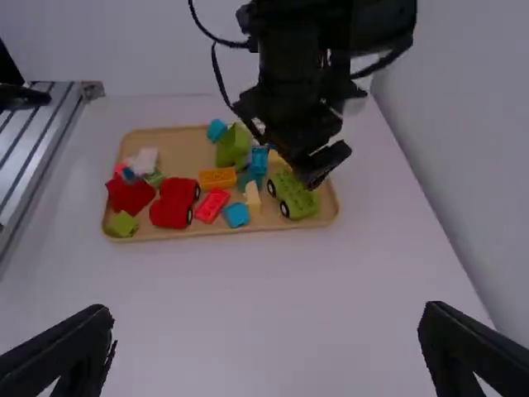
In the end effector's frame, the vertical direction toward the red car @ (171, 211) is down.
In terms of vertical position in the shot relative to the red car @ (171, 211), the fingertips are further down.
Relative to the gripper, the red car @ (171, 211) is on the left.
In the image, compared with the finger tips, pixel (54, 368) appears lower.
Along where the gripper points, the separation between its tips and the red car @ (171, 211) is 14.6 inches.
